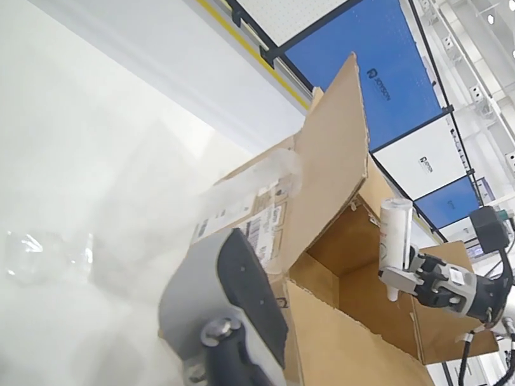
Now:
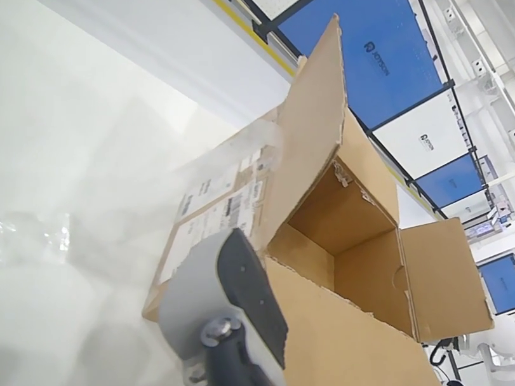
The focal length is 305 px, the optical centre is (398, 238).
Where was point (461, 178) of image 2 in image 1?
[460, 200]
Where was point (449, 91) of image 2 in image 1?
[448, 115]
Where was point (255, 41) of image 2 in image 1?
[263, 67]
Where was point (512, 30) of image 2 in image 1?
[508, 59]
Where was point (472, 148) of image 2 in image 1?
[470, 170]
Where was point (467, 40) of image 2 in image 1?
[464, 68]
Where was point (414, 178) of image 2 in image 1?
[413, 199]
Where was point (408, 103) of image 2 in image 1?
[408, 126]
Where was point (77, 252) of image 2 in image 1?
[99, 272]
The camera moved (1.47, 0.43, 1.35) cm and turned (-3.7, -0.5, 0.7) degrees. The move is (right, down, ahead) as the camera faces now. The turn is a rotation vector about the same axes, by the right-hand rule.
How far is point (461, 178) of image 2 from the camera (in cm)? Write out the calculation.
Same point in image 1: (460, 200)
Lens distortion: small
Corrected for the turn = (460, 200) rotated by (3.7, 0.5, -0.7) degrees = (463, 179)
Parallax in x = 463 - 461 = 2 px, too small to triangulate
Depth by eye ~ 490.2 cm
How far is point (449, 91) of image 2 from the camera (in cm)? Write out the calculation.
Same point in image 1: (448, 115)
Lens distortion: small
Corrected for the turn = (448, 115) rotated by (3.7, 0.5, -0.7) degrees = (451, 91)
Parallax in x = 451 - 449 = 2 px, too small to triangulate
Depth by eye ~ 326.5 cm
